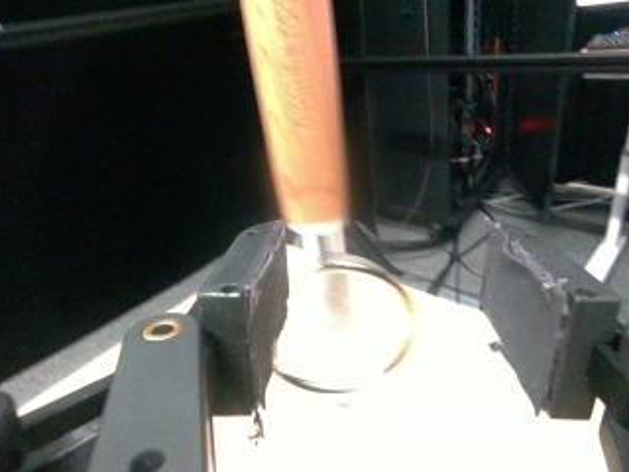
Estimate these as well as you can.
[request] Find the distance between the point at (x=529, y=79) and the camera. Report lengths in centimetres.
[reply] Roughly 175.4 centimetres from the viewpoint.
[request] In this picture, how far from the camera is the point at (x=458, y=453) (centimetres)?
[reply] It's roughly 36.2 centimetres from the lens.
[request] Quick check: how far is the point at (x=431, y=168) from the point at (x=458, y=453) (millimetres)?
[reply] approx 1456 millimetres
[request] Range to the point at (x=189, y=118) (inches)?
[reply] It's roughly 51.8 inches from the lens.
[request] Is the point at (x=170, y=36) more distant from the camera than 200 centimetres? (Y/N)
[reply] N
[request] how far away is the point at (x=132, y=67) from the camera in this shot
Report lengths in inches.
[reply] About 45.9 inches.
